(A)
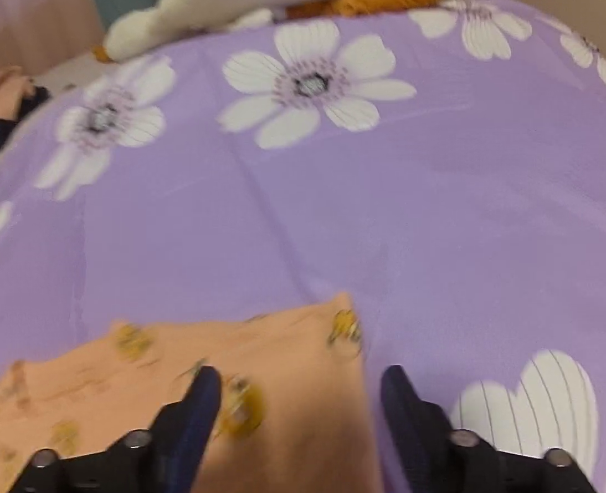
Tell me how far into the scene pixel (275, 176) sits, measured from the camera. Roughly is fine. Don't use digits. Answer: Two hundred seventy-one millimetres.
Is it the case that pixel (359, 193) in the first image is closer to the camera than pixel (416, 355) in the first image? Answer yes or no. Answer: No.
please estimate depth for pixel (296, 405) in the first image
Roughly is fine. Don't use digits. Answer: One hundred thirty-nine millimetres.
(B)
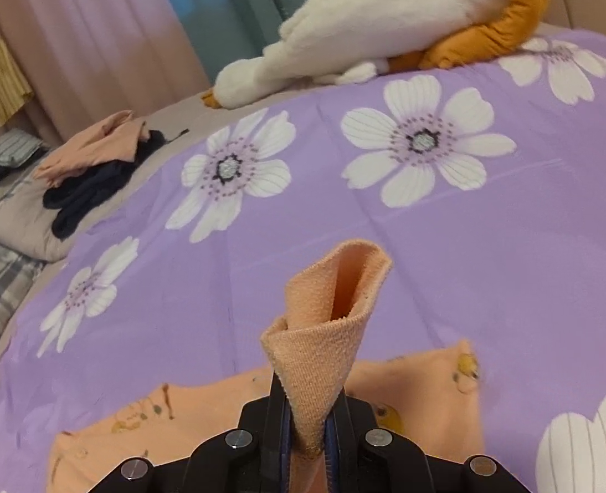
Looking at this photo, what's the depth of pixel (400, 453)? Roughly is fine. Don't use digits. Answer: Sixty-five millimetres.
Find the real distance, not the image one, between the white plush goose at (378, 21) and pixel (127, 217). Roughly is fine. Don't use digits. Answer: Five hundred seventy-one millimetres.
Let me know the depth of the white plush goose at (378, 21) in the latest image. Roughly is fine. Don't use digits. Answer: Four hundred fifty-four millimetres.
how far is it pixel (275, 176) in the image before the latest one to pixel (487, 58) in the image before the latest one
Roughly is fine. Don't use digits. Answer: Three hundred seventy-three millimetres.
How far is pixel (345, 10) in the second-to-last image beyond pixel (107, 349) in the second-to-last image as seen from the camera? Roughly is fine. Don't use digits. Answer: Two hundred fifty-three millimetres.
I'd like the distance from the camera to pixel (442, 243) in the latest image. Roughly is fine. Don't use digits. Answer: Two hundred seventy-eight millimetres.
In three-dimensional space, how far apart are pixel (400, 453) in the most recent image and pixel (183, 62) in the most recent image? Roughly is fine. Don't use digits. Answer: One thousand four hundred forty-six millimetres.
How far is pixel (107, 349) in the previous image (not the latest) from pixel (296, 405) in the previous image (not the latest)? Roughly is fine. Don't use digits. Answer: One hundred twenty-three millimetres.
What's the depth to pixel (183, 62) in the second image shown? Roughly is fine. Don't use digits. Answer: One thousand one hundred seventy-one millimetres.
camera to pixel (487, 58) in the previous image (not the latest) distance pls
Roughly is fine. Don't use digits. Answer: Three hundred eighty-three millimetres.
